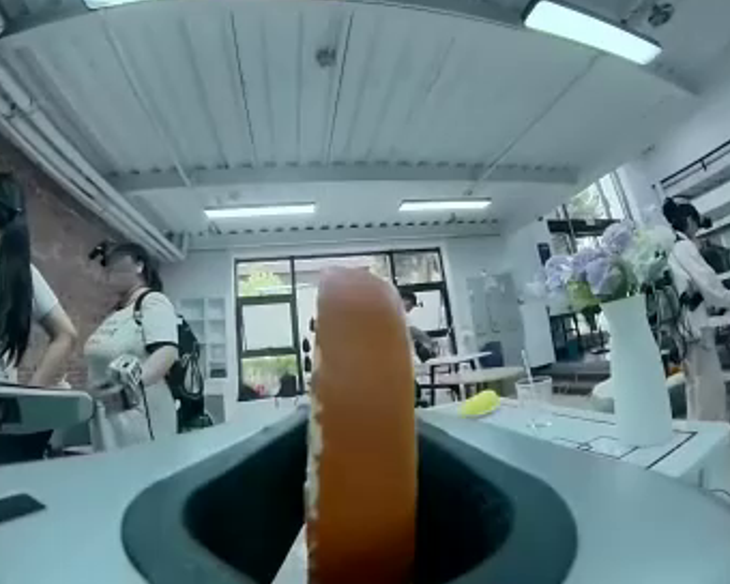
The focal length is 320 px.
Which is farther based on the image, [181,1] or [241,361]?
[241,361]

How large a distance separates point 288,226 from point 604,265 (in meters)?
4.744

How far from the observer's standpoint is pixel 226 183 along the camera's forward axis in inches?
117.86

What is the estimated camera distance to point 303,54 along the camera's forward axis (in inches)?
72.02

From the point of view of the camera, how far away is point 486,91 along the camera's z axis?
7.649 feet

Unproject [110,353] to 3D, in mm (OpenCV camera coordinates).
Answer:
(-975, 263, 1060)

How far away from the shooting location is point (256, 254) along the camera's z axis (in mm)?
4860

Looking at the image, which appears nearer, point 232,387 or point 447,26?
point 447,26

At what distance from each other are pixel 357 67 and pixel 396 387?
2513mm

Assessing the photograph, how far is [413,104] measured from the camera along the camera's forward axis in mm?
2447

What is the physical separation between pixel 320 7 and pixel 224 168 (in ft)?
6.938

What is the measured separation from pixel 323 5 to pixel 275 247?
3896 mm

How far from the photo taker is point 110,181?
8.990ft

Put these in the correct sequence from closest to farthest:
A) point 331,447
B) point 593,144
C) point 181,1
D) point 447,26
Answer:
point 331,447 → point 181,1 → point 447,26 → point 593,144

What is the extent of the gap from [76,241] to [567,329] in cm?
698.0

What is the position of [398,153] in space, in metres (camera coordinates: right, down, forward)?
(0.358, -1.439, 3.178)

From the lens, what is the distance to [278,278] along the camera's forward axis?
4.995 metres

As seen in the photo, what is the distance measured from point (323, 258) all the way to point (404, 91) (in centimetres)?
318.3

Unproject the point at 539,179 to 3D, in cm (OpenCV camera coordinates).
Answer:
(228.8, -141.1, 376.7)

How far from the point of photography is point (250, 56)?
1.762m

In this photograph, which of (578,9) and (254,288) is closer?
(578,9)

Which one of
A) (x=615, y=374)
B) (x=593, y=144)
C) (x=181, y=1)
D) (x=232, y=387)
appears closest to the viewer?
(x=615, y=374)

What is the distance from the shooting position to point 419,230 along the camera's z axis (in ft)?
17.749
